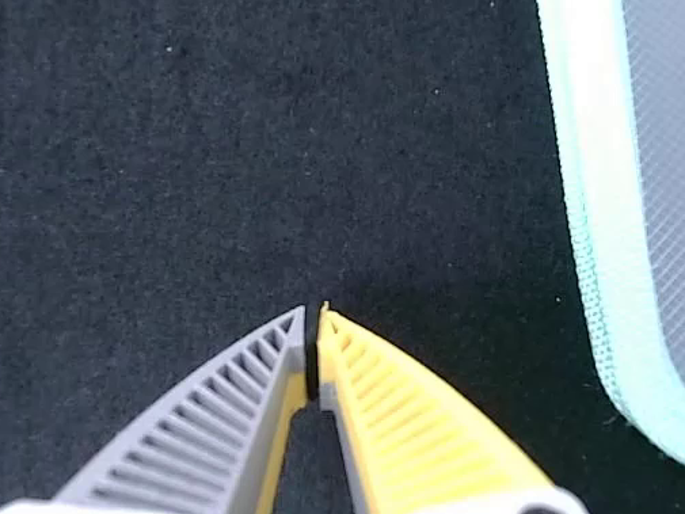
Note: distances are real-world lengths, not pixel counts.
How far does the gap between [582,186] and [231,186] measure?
0.076 meters

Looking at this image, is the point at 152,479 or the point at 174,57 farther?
the point at 174,57

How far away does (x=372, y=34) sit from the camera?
140mm

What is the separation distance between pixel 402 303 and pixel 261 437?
0.053m

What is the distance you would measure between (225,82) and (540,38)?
0.073m

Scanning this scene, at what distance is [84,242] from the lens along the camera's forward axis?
14.5 centimetres

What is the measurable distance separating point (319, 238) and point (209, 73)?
46mm

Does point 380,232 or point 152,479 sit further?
point 380,232

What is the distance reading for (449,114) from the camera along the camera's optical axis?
13.7 cm

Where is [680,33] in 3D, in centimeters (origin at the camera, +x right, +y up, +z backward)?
(7.6, 5.0, -13.7)

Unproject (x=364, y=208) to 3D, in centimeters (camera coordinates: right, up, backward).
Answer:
(0.5, 1.1, -13.8)

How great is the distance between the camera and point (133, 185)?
145 millimetres

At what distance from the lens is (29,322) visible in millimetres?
147

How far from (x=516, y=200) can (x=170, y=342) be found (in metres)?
0.085

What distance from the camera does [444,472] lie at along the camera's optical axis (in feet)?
0.284

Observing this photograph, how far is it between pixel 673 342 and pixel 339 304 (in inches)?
2.88

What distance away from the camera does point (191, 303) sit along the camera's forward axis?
144 mm

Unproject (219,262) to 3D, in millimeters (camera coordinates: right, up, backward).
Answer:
(-28, -1, -141)

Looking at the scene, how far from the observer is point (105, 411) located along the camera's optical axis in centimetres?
14.5

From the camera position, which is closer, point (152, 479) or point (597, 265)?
point (152, 479)

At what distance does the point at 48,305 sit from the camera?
14.6cm
